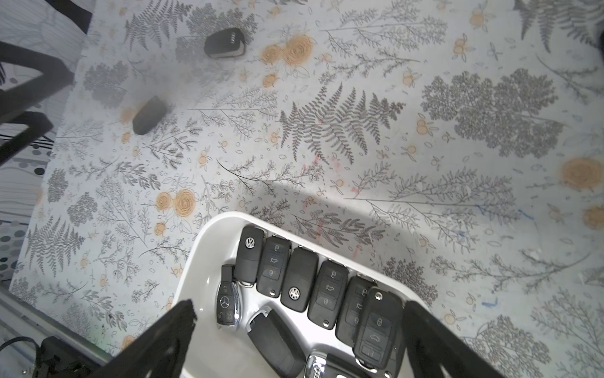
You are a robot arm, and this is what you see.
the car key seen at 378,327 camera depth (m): 0.204
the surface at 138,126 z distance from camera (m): 0.346
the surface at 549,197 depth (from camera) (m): 0.213
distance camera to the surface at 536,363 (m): 0.199
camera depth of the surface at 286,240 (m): 0.259
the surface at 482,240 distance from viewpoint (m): 0.222
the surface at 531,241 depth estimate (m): 0.212
